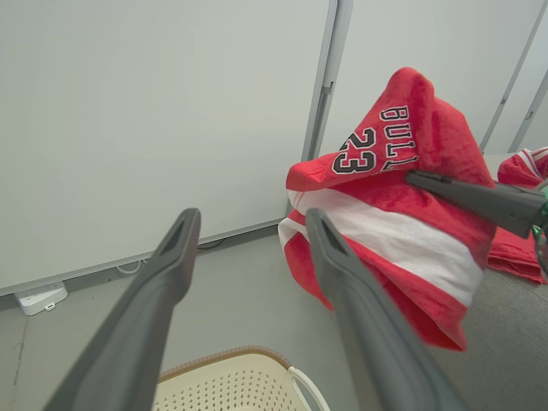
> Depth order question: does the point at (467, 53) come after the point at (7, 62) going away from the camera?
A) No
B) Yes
B
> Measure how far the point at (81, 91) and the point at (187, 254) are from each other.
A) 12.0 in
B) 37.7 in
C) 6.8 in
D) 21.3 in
D
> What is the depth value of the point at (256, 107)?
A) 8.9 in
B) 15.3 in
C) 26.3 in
C
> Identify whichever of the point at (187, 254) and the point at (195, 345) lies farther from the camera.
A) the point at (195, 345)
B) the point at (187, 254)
A
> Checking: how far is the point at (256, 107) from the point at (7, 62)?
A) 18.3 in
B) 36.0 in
A
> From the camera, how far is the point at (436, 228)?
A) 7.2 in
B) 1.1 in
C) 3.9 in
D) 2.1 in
A
